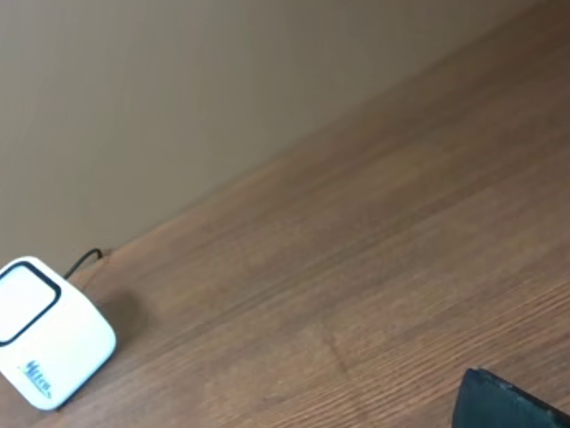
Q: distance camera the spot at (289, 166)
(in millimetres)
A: I'd say 603 millimetres.
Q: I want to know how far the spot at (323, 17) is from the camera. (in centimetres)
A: 59.1 centimetres or so.
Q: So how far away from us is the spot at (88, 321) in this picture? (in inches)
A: Maybe 17.1 inches.
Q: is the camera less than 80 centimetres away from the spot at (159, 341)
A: yes
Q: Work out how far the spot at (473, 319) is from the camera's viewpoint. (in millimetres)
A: Estimated at 330 millimetres.
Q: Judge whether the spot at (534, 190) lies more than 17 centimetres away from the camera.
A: yes
